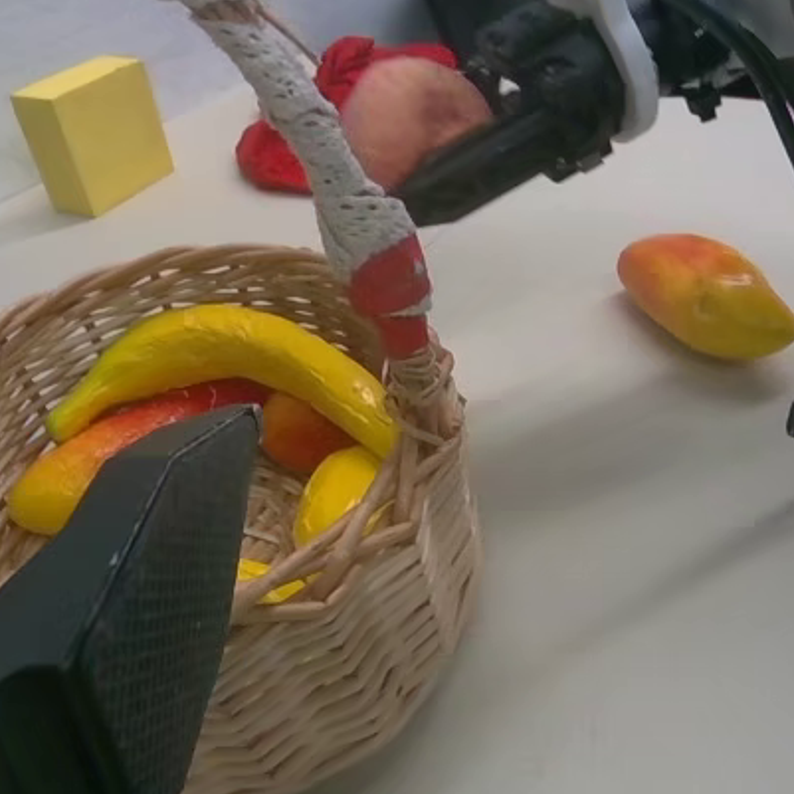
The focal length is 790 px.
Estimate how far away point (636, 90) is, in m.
0.27
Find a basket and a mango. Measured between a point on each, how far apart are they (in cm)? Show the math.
Basket: pixel (325, 670), depth ~ 21.0 cm
Mango: pixel (686, 280), depth ~ 40.7 cm
Offset across the image ~ 20.5 cm
Depth offset = 40.7 - 21.0 = 19.7 cm
Distance = sqrt(offset across the image**2 + depth offset**2) = sqrt(20.5**2 + 19.7**2) = 28.4 cm
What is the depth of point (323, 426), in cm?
32.8
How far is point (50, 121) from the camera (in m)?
0.67
